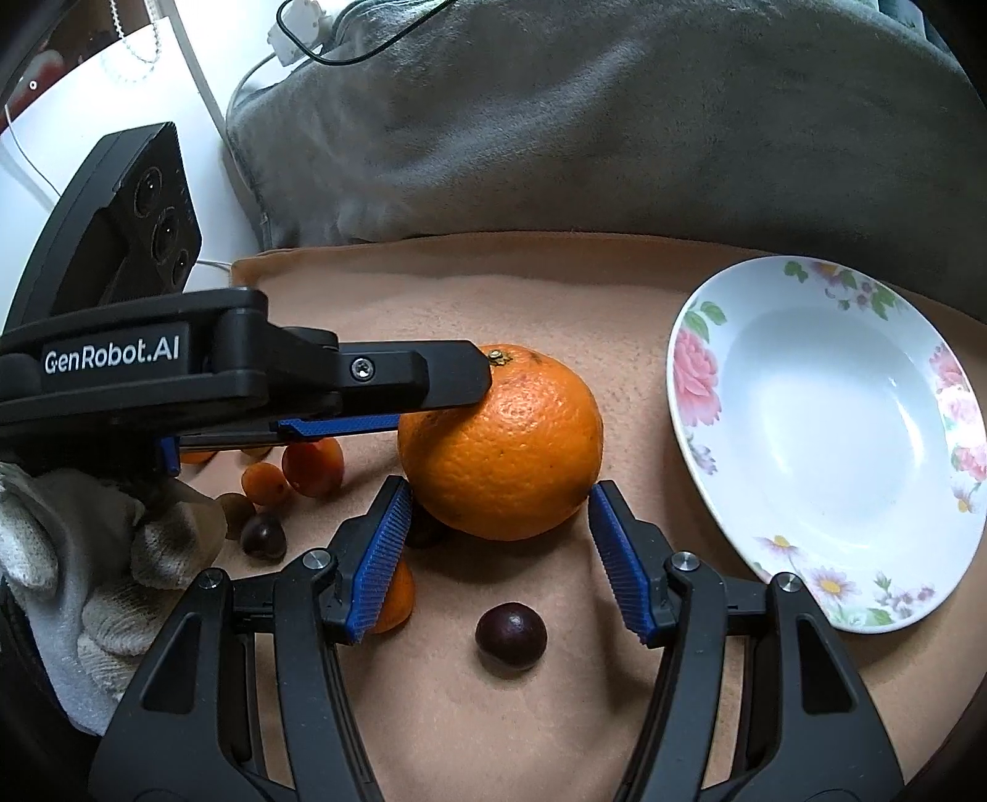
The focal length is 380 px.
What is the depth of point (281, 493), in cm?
17.2
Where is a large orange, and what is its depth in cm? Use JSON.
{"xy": [503, 442], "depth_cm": 10.3}
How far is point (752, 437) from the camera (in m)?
0.124
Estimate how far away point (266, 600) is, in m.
0.062
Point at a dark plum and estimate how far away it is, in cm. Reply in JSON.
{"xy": [511, 640], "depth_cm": 9.7}
